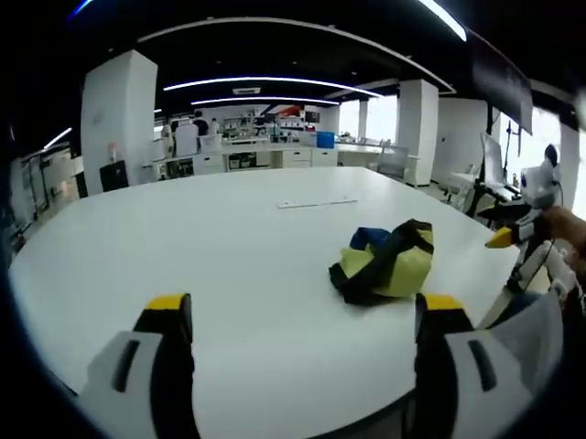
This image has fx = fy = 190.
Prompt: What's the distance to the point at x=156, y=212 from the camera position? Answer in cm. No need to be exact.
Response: 56

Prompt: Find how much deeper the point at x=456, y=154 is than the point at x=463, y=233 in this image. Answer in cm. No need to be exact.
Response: 313

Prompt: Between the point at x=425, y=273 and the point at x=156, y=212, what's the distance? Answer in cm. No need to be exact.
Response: 80

